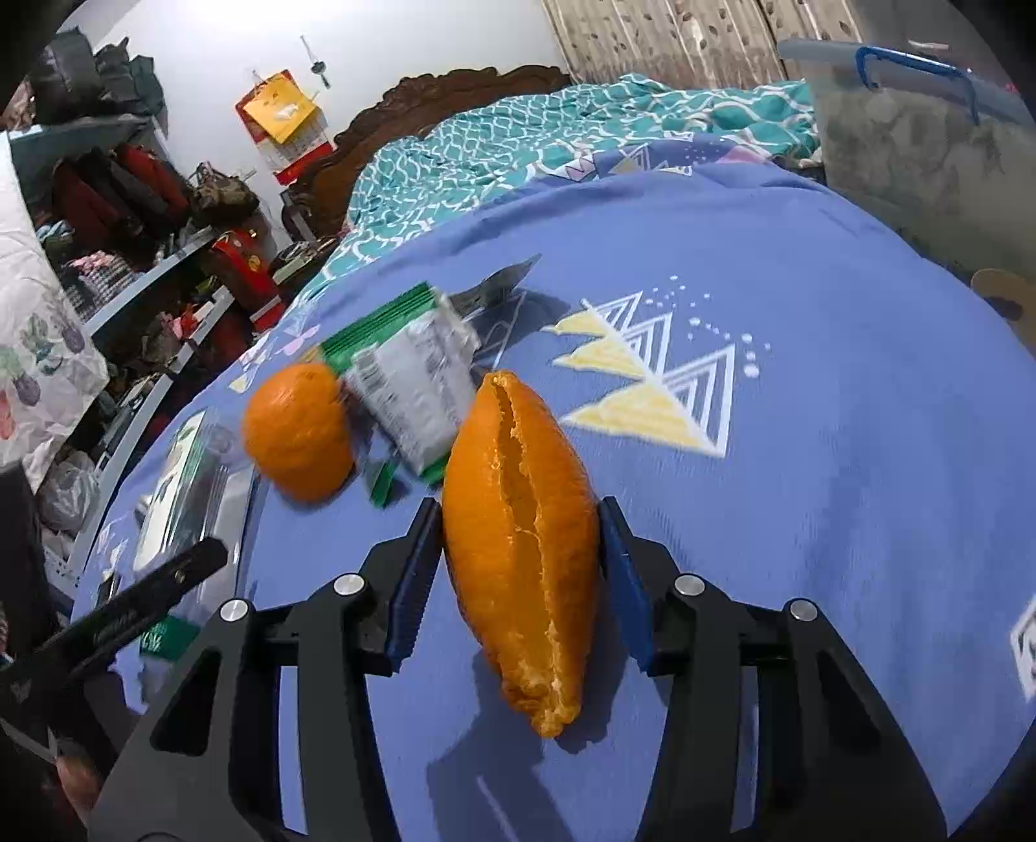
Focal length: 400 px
Q1. In the real world, how wide is the orange peel at (522, 551)?
1) 4.2 cm 2) 6.0 cm 3) 8.7 cm 4) 12.5 cm
A1. 1

Q2. How far away from the viewer does the orange peel at (522, 551) sit?
1) 6.6 cm 2) 4.7 cm 3) 9.4 cm
A2. 3

